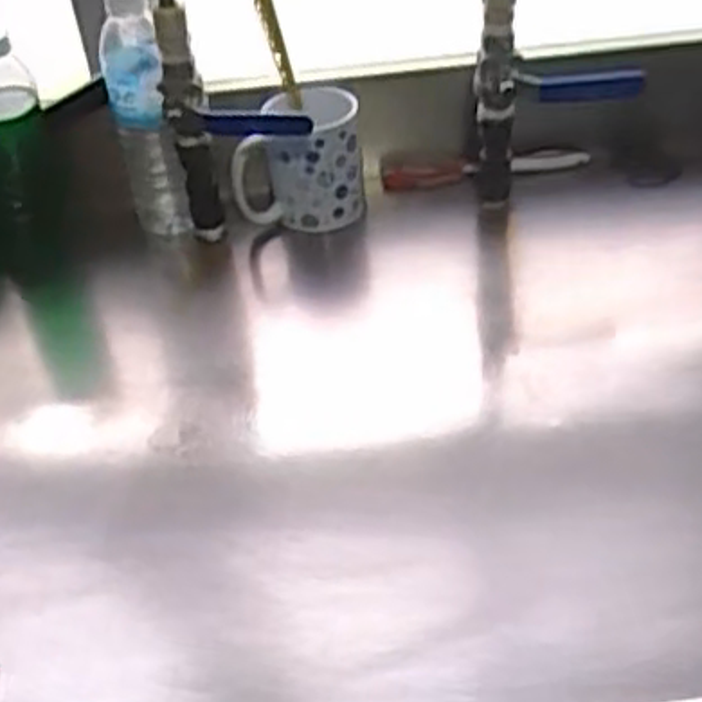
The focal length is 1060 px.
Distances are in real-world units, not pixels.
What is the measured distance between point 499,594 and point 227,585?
17.0 cm

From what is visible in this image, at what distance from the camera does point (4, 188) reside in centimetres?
86.7

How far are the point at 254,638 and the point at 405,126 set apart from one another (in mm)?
484

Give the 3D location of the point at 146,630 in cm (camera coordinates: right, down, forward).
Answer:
(-12.5, 17.1, 63.5)

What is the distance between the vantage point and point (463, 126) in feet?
2.978

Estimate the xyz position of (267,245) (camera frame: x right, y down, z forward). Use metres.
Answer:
(-0.071, -0.088, 0.899)

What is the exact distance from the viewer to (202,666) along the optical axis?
61.0 centimetres

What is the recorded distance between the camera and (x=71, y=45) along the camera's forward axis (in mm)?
1019

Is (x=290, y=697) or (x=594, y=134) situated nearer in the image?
(x=290, y=697)

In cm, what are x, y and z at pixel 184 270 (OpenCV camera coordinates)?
(-14.1, -6.7, 89.8)

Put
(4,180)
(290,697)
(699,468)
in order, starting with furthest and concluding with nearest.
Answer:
(4,180)
(699,468)
(290,697)

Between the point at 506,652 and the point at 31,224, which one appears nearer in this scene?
the point at 506,652

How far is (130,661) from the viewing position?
2.019 feet

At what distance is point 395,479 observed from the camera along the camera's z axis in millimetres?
708

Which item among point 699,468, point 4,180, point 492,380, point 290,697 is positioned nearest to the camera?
point 290,697

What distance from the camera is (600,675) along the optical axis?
57.9 centimetres

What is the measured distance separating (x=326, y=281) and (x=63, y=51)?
0.353 metres

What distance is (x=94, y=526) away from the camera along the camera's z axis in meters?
0.704

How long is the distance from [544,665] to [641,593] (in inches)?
3.02

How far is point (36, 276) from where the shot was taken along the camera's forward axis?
88.7cm

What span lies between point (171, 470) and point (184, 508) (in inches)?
1.30

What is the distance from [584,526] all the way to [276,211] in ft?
1.298

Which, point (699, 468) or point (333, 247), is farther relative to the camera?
point (333, 247)
